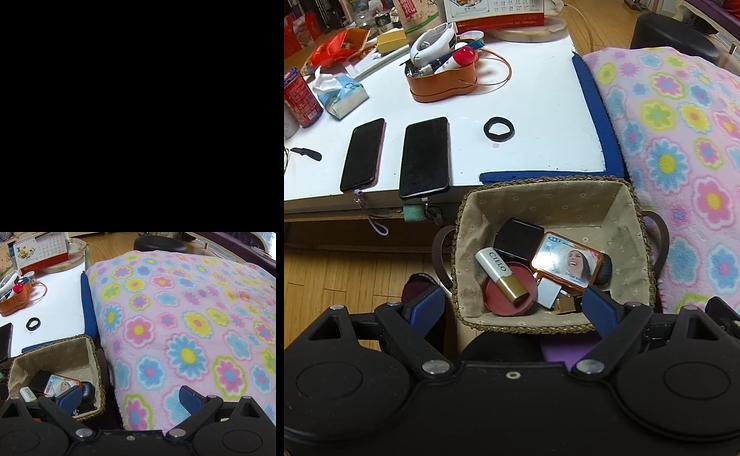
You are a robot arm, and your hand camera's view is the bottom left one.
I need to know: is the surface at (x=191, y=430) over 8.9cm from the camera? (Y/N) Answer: N
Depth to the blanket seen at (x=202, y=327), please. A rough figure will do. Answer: ~11in
